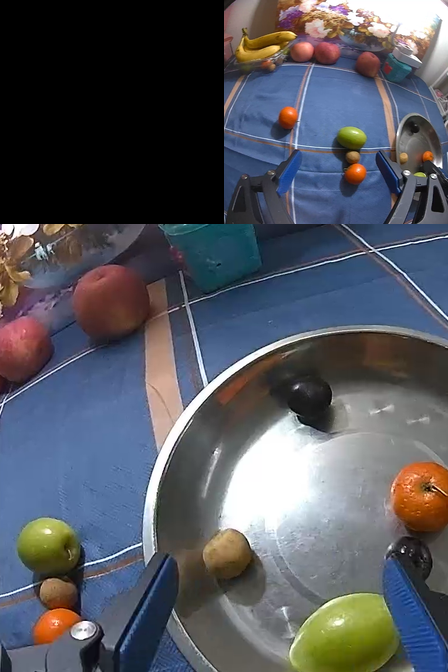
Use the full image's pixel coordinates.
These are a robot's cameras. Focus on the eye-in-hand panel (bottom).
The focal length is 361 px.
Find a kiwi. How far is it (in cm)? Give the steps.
Position in the image: (227, 552)
Edge pixels: (205, 569), (248, 540)
Size in the image = sqrt((248 - 205)^2 + (569 - 540)^2) = 52 px
Real size: about 2.7 cm
Distance from the camera = focal length * real size / size in the image = 361 * 2.7 / 52 = 18.7 cm
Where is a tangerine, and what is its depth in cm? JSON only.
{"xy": [425, 496], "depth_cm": 16.3}
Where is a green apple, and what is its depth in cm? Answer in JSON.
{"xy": [344, 638], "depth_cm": 13.5}
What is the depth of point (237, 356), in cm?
26.2
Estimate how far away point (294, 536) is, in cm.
19.7
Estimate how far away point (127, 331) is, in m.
0.305
